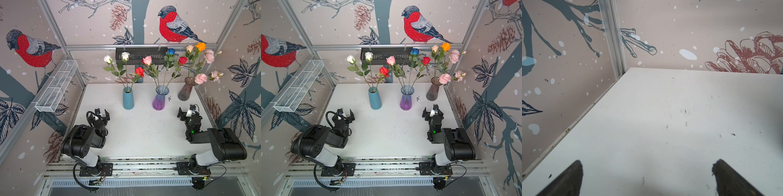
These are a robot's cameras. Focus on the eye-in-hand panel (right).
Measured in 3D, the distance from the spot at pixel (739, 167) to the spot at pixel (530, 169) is 39.7 centimetres.
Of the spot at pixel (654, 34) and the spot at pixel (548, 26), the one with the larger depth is the spot at pixel (654, 34).
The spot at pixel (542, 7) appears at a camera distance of 26.8 centimetres.
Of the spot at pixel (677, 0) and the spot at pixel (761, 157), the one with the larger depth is the spot at pixel (677, 0).
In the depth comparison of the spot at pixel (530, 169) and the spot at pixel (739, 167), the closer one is the spot at pixel (739, 167).
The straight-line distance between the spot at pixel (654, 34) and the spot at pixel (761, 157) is 42.2 centimetres.
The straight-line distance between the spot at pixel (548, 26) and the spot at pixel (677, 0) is 35.8 centimetres.
